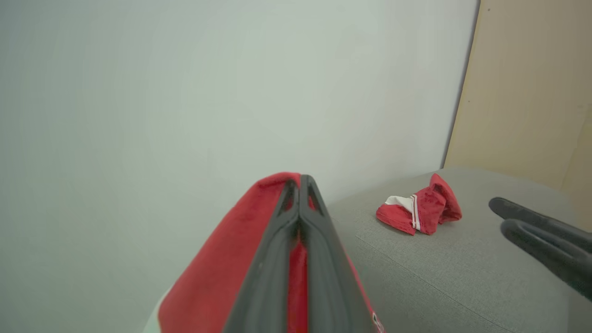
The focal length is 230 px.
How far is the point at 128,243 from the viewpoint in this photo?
449 millimetres

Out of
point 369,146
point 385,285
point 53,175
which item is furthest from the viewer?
point 369,146

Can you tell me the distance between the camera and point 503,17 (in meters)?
0.934

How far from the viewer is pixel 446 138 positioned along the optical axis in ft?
4.517

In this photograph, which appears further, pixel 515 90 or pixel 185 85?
pixel 515 90

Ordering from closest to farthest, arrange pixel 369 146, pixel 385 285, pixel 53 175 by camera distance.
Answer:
pixel 53 175 → pixel 385 285 → pixel 369 146

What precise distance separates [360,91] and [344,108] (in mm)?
94

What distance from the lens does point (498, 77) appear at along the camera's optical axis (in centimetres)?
100.1

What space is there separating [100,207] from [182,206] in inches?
5.76

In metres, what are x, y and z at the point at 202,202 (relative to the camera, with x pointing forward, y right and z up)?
(0.529, -0.219, -0.060)

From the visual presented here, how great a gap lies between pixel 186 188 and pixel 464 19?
1.431 m

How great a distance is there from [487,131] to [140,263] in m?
1.474

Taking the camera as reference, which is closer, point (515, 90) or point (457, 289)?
point (457, 289)

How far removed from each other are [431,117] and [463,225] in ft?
2.663

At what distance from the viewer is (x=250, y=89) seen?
531mm

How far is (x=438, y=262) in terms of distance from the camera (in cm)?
44.4

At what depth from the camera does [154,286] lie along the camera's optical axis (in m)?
0.509

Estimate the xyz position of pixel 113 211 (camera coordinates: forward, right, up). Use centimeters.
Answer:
(41.8, -34.8, -6.6)

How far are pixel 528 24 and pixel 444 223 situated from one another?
1.039 metres

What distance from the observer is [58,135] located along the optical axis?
342mm

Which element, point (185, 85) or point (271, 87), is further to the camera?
point (271, 87)

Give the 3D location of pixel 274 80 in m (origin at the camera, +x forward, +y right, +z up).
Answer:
(0.564, -0.054, 0.240)

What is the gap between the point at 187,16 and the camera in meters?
0.412
